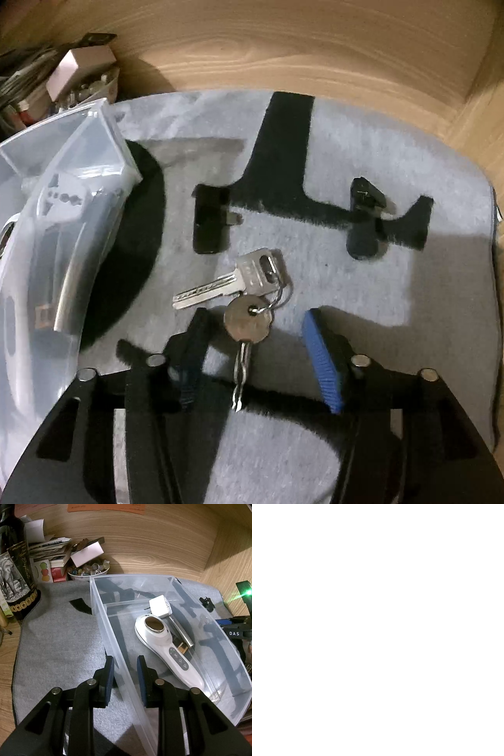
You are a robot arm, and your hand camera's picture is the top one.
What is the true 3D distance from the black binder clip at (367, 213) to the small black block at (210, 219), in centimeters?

Close to 10.4cm.

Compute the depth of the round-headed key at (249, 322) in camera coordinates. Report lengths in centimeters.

I'd say 11.9cm.

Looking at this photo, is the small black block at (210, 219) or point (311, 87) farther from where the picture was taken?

point (311, 87)

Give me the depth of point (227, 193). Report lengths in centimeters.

Somewhere near 15.6cm.

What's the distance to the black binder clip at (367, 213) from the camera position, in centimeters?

Approximately 14.5cm.

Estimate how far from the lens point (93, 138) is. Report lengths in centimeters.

About 11.9cm from the camera.

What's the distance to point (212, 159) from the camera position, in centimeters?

The camera is 17.1cm from point (212, 159).

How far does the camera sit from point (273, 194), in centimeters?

I'd estimate 15.4cm.

